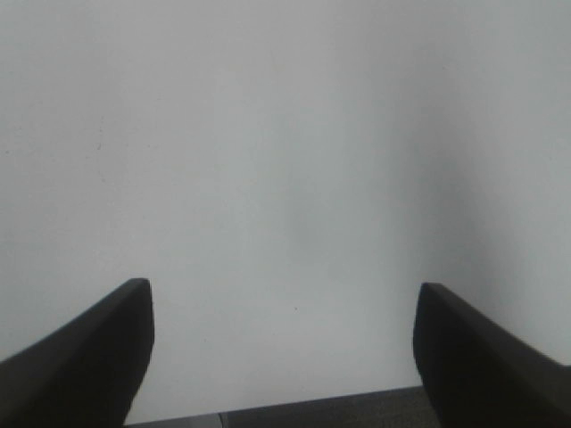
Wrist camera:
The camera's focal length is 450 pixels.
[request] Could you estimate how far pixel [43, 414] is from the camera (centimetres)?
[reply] About 6.7 cm
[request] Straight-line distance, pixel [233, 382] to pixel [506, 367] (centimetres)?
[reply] About 26.3 cm
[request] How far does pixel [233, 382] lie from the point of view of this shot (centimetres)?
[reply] About 31.1 cm
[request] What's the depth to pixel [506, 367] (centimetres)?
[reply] About 8.0 cm
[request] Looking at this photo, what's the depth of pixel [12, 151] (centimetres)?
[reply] About 30.6 cm
